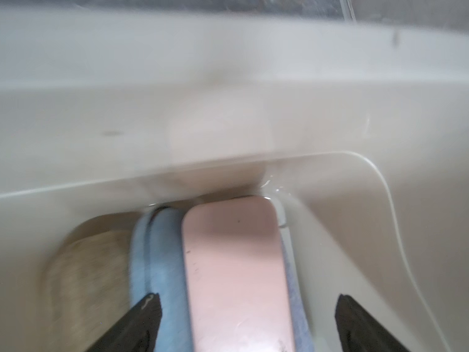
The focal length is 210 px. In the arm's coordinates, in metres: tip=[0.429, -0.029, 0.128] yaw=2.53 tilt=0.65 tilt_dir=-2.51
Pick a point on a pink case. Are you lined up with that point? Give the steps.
Pink case: pixel (236, 272)
Going straight down, the gripper lands at: (236, 277)
Error right in the image ≈ -0.001 m
Error up in the image ≈ 0.003 m
Image right, in the arm's axes = (cos(yaw), sin(yaw)) = (cos(2.53), sin(2.53)) = (-0.819, 0.574)
Image up, in the arm's axes = (-sin(yaw), cos(yaw)) = (-0.574, -0.819)
Move = error right * image right + error up * image up = -0.001 * (-0.819, 0.574) + 0.003 * (-0.574, -0.819) = (-0.001, -0.003) m
Goal = tip + move = (0.429, -0.029) + (-0.001, -0.003) = (0.428, -0.032) m
Distance to move = sqrt((-0.001)^2 + (-0.003)^2) = 0.003 m
Lined up (within 0.02 m)? 0.003 < 0.02, so yes
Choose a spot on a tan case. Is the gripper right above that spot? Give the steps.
Tan case: pixel (87, 266)
Going straight down, the gripper lands at: (236, 277)
Error right in the image ≈ -0.091 m
Error up in the image ≈ 0.010 m
Image right, in the arm's axes = (cos(yaw), sin(yaw)) = (cos(2.53), sin(2.53)) = (-0.819, 0.574)
Image up, in the arm's axes = (-sin(yaw), cos(yaw)) = (-0.574, -0.819)
Move = error right * image right + error up * image up = -0.091 * (-0.819, 0.574) + 0.010 * (-0.574, -0.819) = (0.069, -0.060) m
Goal = tip + move = (0.429, -0.029) + (0.069, -0.060) = (0.498, -0.089) m
Distance to move = sqrt(0.069^2 + (-0.060)^2) = 0.091 m
Lined up (within 0.02 m)? 0.091 >= 0.02, so no
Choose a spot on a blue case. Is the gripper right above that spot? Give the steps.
Blue case: pixel (159, 256)
Going straight down, the gripper lands at: (236, 277)
Error right in the image ≈ -0.049 m
Error up in the image ≈ 0.014 m
Image right, in the arm's axes = (cos(yaw), sin(yaw)) = (cos(2.53), sin(2.53)) = (-0.819, 0.574)
Image up, in the arm's axes = (-sin(yaw), cos(yaw)) = (-0.574, -0.819)
Move = error right * image right + error up * image up = -0.049 * (-0.819, 0.574) + 0.014 * (-0.574, -0.819) = (0.032, -0.040) m
Goal = tip + move = (0.429, -0.029) + (0.032, -0.040) = (0.461, -0.069) m
Distance to move = sqrt(0.032^2 + (-0.040)^2) = 0.051 m
Lined up (within 0.02 m)? 0.051 >= 0.02, so no
